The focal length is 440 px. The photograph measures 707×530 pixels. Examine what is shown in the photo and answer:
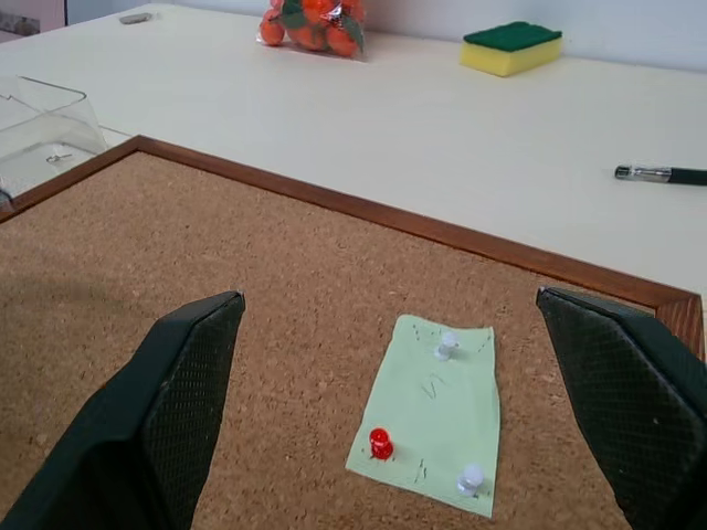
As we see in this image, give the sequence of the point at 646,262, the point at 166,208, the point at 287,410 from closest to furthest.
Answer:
1. the point at 287,410
2. the point at 646,262
3. the point at 166,208

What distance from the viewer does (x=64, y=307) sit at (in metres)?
0.21

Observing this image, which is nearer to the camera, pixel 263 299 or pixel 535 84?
pixel 263 299

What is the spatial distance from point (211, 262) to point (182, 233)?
0.116ft

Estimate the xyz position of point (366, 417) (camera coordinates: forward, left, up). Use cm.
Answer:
(16.2, -0.8, -5.8)

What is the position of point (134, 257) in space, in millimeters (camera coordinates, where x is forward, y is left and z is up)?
(238, 116, 4)

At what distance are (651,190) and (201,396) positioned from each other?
336mm

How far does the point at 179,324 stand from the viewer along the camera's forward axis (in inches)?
2.92

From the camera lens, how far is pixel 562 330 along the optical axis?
0.09 meters

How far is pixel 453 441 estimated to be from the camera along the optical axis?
0.502 ft

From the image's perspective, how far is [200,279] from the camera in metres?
0.22

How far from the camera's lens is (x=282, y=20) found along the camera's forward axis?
53.1 cm

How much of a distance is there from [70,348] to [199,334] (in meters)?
0.16

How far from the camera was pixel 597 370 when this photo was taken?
0.08m

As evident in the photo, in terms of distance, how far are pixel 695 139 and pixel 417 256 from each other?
0.30m

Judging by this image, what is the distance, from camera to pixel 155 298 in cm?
21.3

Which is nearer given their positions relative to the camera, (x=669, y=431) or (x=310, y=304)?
(x=669, y=431)
